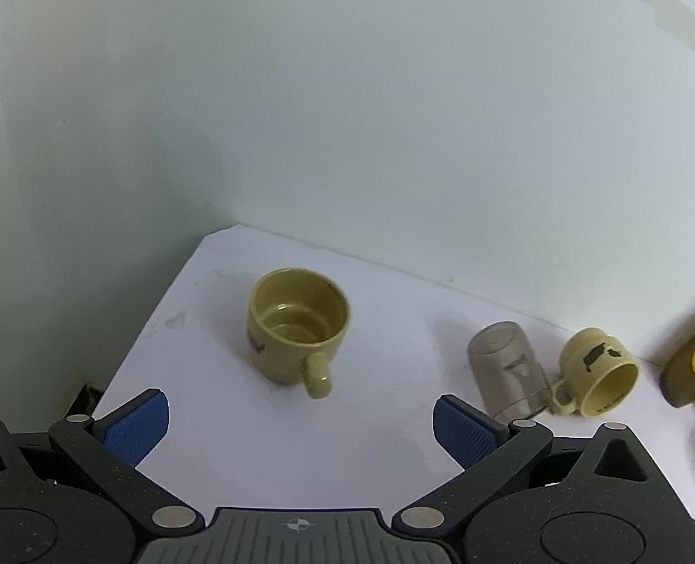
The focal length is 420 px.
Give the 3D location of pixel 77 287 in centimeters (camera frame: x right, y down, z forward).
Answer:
(-50.4, 0.7, 67.1)

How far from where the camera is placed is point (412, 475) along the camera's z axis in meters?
0.35

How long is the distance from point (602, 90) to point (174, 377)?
511mm

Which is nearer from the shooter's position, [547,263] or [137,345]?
[137,345]

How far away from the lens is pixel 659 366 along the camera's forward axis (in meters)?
0.54

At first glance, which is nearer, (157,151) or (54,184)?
(157,151)

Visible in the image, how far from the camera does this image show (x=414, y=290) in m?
0.52

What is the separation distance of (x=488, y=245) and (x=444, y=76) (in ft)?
0.68

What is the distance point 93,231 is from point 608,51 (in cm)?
73.0

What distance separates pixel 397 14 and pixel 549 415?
1.475ft

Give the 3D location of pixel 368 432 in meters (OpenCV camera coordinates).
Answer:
(0.021, 0.138, 0.369)

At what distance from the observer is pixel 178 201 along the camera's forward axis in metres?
0.52

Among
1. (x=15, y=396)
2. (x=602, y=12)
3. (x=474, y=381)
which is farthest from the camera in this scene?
(x=15, y=396)

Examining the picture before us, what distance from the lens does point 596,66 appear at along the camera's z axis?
32.5cm

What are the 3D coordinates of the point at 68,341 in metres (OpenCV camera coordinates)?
(-0.629, 0.132, 0.794)

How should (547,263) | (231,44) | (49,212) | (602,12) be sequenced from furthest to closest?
(49,212) → (547,263) → (231,44) → (602,12)

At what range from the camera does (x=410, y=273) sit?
0.53 metres

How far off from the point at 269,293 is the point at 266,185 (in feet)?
0.53

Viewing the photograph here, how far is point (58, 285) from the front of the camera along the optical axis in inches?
26.72

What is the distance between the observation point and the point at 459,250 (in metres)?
0.50

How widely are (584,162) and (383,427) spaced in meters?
0.35

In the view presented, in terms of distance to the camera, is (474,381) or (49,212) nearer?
(474,381)

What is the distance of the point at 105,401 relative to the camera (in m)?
0.32
